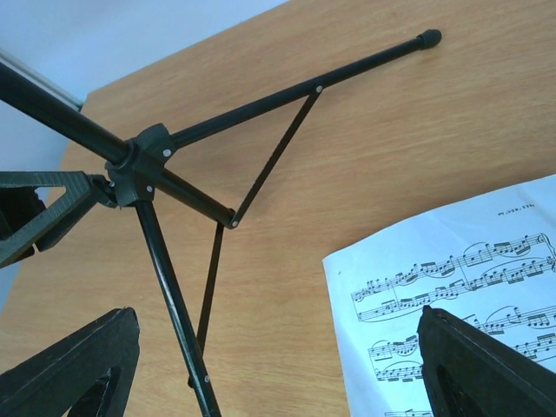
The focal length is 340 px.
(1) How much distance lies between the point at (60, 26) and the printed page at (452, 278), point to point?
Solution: 75.2 cm
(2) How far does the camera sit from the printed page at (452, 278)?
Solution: 24.1 cm
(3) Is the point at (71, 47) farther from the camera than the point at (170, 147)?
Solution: yes
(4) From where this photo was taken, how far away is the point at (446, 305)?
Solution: 23.8 cm
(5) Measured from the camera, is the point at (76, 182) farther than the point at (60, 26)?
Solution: no
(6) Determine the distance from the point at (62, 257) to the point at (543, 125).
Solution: 67.0 cm
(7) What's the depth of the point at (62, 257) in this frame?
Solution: 57.3 cm
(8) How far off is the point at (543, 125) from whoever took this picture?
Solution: 28.1 cm
